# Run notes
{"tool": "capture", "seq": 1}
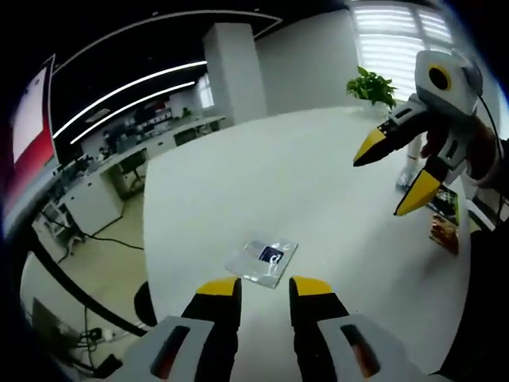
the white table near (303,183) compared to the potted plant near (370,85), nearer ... white table
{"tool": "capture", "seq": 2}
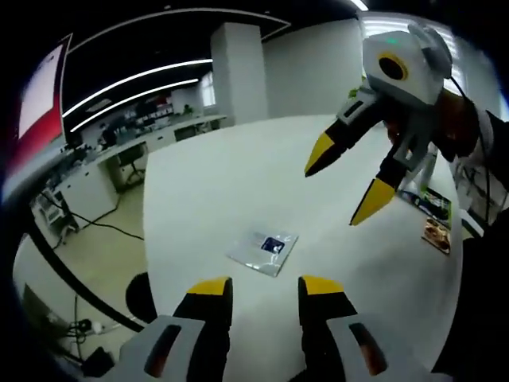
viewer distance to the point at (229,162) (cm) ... 43
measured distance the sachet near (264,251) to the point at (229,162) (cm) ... 31
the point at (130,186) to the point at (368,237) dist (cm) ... 321
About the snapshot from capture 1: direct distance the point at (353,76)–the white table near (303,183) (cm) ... 267
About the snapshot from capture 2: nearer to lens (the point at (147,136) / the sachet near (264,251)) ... sachet near (264,251)
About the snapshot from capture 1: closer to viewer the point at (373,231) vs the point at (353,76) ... point at (373,231)
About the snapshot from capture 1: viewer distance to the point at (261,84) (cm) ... 245
